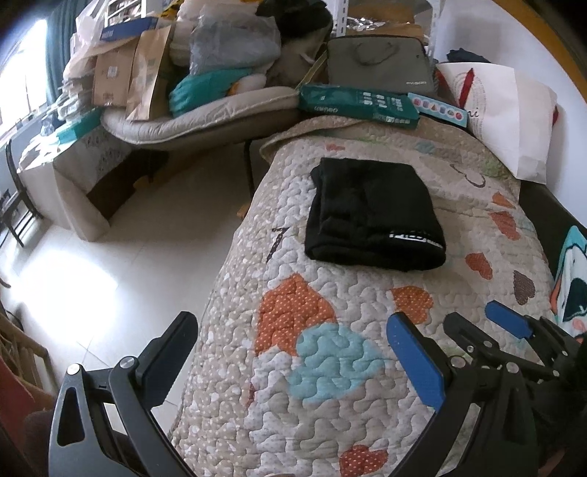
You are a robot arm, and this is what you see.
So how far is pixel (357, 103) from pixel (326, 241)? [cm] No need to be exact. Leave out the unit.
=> 45
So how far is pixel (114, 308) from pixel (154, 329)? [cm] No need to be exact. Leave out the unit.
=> 20
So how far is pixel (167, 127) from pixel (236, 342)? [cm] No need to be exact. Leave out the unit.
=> 60
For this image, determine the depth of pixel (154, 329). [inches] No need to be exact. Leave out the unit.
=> 21
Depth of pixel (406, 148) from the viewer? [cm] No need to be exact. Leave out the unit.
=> 51
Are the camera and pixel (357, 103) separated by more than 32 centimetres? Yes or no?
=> Yes
